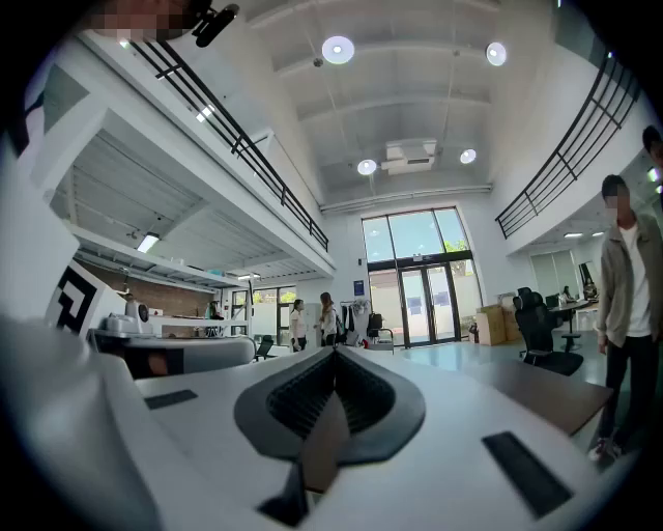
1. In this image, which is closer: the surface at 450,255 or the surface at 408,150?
surface at 408,150
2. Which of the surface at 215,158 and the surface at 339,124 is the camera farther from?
surface at 339,124
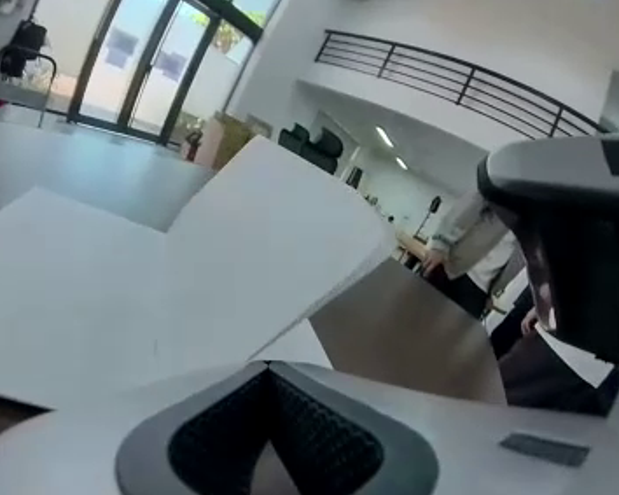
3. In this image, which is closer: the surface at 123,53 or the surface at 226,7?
surface at 123,53
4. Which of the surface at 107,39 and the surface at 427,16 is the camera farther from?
surface at 427,16
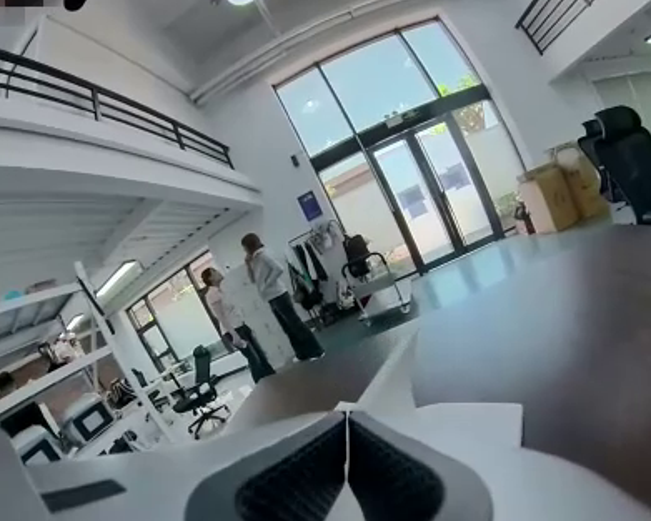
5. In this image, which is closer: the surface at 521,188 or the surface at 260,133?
surface at 521,188
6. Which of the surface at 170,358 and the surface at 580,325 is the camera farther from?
surface at 170,358
